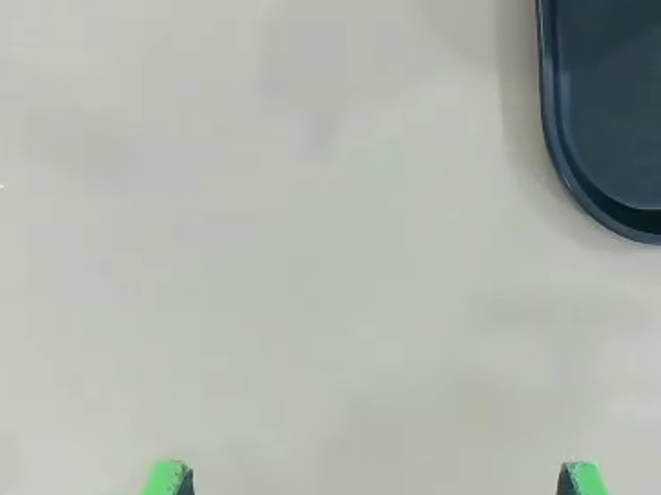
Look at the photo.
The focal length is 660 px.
**Question:** Which is closer: the point at column 536, row 470, the point at column 204, row 4?
(1) the point at column 204, row 4
(2) the point at column 536, row 470
**Answer:** (1)

**Question:** What distance separates the point at column 244, row 410 from the point at column 536, row 470?
(1) 14 centimetres
(2) 21 centimetres
**Answer:** (1)

**Question:** How long would a straight line from the point at column 610, row 253 to the point at column 204, row 4 be?
(1) 14 centimetres
(2) 21 centimetres
**Answer:** (2)

**Question:** Please determine how far apart the point at column 501, row 352 and the point at column 115, row 481 are.
(1) 12 centimetres
(2) 8 centimetres
(3) 5 centimetres
(4) 19 centimetres
**Answer:** (4)

**Question:** Let me know the depth of the point at column 650, row 303.
(1) 7 centimetres
(2) 61 centimetres
(3) 14 centimetres
(4) 29 centimetres
**Answer:** (4)

**Question:** Is distance camera to the point at column 115, row 481 smaller than 13 centimetres?
(1) No
(2) Yes
**Answer:** (1)

**Question:** Say whether the point at column 610, row 253 is located less than 20 centimetres from the camera that shot this.
(1) No
(2) Yes
**Answer:** (1)

